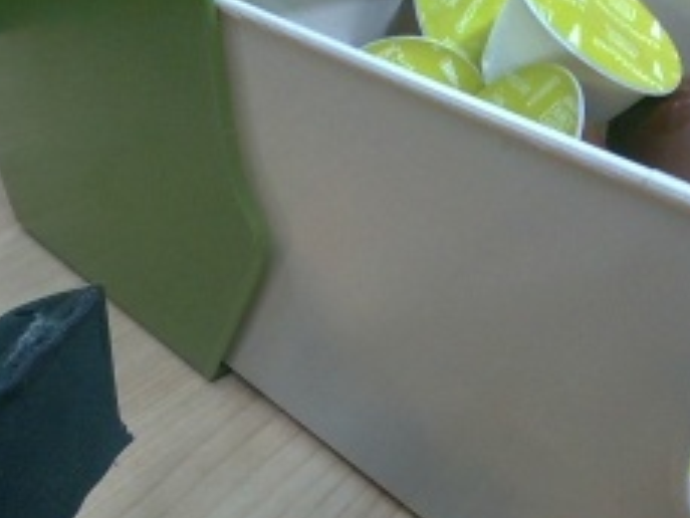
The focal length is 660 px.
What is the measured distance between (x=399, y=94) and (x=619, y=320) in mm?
42

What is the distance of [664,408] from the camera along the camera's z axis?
3.35 inches

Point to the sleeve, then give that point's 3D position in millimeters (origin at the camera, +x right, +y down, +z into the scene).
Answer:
(100, 131), at (-63, -33, 173)

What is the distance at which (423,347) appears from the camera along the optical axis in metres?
0.12

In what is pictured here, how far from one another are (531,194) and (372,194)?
0.03 meters

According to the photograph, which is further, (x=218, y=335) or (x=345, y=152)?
(x=218, y=335)

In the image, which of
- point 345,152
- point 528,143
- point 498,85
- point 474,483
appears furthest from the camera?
point 498,85

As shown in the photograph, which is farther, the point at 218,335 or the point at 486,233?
the point at 218,335

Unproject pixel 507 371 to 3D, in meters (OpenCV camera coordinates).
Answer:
(0.026, 0.018, 0.103)

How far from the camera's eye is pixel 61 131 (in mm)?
191

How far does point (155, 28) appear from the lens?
13.5 cm

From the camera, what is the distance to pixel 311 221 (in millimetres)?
123

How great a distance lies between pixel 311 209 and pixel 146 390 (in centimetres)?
10.7

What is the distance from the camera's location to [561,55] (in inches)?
6.20

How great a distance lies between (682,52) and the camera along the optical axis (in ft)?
0.66

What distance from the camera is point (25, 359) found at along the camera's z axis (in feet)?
0.24

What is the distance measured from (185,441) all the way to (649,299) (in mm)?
141

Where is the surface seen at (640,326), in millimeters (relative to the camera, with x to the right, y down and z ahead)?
(37, 9, 82)
